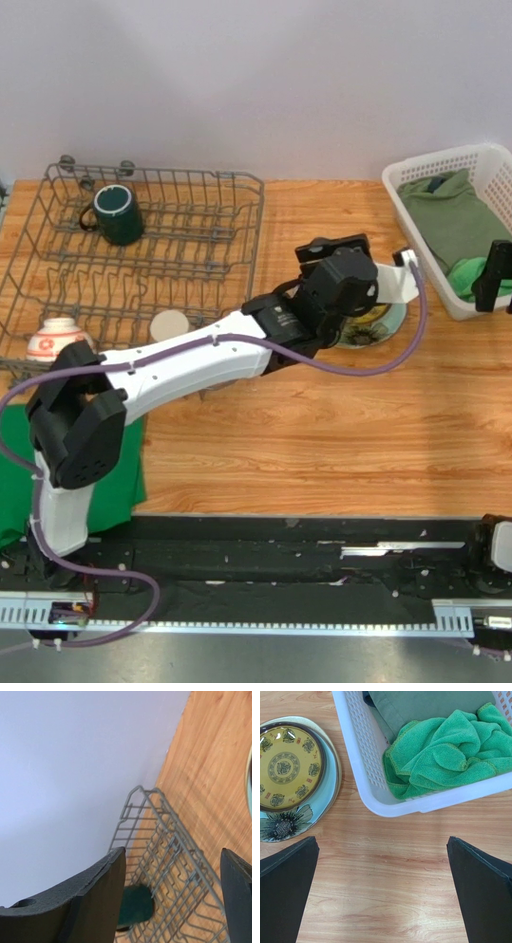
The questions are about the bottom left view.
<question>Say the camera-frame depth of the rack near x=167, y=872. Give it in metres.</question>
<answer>The camera is 0.534 metres from the rack near x=167, y=872.</answer>
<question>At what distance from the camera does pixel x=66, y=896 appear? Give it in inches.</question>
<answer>Roughly 3.2 inches from the viewpoint.</answer>
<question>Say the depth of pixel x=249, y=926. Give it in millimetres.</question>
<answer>About 81 millimetres.</answer>
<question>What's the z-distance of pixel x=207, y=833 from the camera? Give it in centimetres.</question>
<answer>It's 43.4 centimetres away.</answer>
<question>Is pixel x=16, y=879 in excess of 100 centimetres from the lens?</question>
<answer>No.</answer>
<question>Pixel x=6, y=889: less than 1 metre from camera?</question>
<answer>Yes.</answer>
